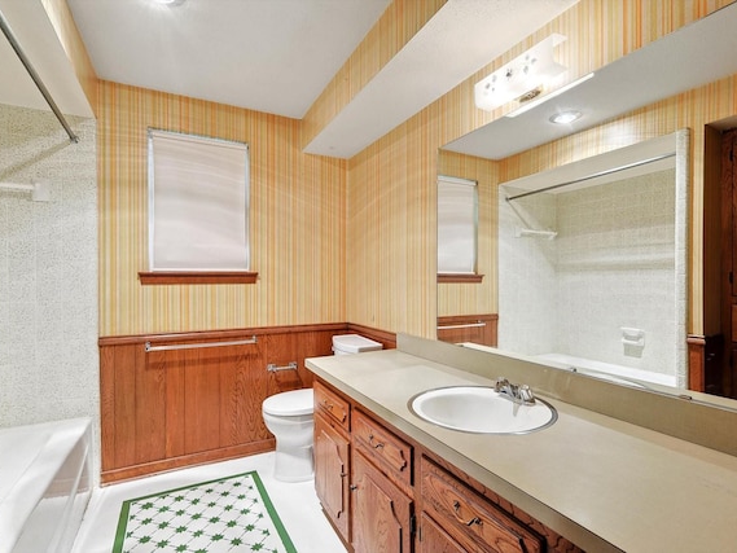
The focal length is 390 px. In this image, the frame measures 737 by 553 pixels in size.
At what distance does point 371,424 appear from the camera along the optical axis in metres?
1.54

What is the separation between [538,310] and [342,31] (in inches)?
64.3

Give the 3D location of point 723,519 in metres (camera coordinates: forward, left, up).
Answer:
(0.70, -0.66, -0.45)

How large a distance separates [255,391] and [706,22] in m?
2.95

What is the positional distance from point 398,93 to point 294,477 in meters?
2.34

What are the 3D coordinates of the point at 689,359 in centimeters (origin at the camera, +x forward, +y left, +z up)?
(108, -91, -23)

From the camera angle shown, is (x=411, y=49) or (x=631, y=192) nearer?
(x=631, y=192)

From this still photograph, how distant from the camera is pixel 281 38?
2034 mm

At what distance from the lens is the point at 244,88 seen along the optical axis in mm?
2568

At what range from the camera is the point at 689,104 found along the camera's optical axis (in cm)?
106

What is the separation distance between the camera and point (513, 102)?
1.61 meters

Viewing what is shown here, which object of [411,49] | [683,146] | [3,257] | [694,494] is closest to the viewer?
[694,494]

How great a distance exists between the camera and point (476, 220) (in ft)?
6.18

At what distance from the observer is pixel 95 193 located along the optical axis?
244 centimetres

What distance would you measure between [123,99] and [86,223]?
0.81 meters

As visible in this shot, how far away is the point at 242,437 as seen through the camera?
9.35 ft

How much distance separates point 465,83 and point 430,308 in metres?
1.15

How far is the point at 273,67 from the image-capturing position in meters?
2.32

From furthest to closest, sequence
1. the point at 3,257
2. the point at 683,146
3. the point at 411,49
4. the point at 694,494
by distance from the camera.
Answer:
the point at 3,257 → the point at 411,49 → the point at 683,146 → the point at 694,494

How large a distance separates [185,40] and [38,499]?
7.08ft

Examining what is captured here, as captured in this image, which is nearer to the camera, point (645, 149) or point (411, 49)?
point (645, 149)

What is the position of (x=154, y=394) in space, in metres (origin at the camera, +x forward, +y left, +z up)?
(2.61, 1.38, -0.76)

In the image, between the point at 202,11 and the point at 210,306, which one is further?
the point at 210,306
